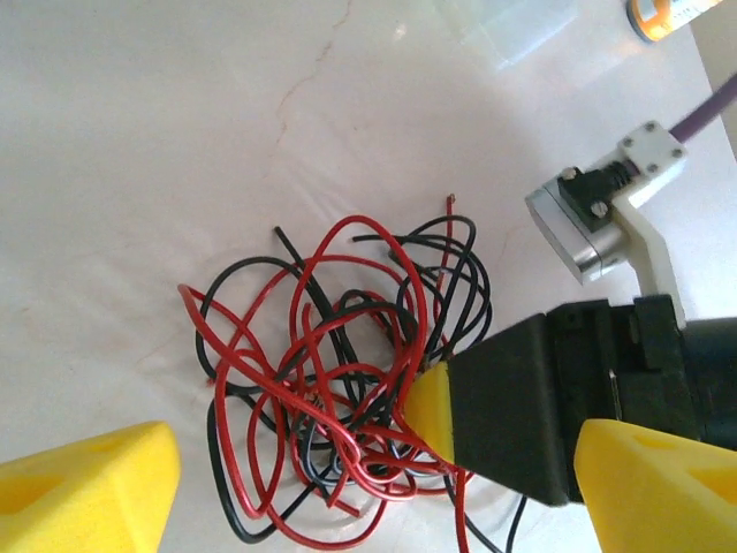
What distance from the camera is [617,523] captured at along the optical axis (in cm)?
8.0

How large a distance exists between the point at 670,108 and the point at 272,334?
48.2 cm

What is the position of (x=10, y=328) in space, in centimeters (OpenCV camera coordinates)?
(-13.3, 2.0, 16.7)

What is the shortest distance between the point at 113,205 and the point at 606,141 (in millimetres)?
384

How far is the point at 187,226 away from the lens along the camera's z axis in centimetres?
20.5

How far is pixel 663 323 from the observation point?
0.132 metres

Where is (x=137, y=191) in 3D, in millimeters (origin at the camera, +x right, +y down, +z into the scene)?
(-102, -37, 198)

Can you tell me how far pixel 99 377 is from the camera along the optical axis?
0.583 feet

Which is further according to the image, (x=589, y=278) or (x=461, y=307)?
(x=461, y=307)

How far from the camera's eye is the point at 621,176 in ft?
0.571

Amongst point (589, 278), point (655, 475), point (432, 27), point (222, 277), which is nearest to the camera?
point (655, 475)

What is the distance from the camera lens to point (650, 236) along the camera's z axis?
15.9cm

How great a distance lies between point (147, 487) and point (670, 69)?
603 millimetres

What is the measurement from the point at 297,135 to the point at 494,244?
14.5 cm

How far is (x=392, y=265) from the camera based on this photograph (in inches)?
10.12

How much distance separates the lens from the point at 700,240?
444 mm

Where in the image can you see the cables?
[328,386]

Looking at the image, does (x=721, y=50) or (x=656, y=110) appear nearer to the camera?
(x=656, y=110)
